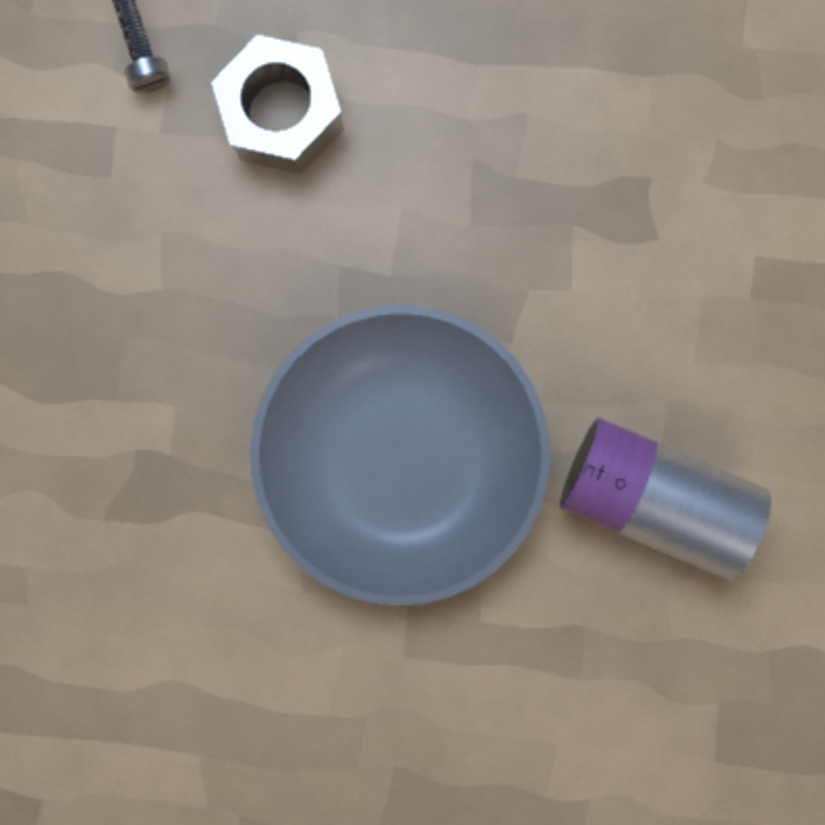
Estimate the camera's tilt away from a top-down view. Approx. 3°.
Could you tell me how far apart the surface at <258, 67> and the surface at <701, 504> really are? Approx. 0.21 metres.
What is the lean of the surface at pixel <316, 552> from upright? Approx. 40°.
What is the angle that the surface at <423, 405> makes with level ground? Approx. 0°.
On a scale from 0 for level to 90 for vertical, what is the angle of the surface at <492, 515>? Approx. 39°.
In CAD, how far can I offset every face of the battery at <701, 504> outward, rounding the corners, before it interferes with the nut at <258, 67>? Approx. 0.13 metres.
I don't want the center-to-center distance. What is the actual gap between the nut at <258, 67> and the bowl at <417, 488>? Approx. 0.06 metres.
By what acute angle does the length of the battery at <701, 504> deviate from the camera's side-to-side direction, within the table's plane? Approx. 23°.
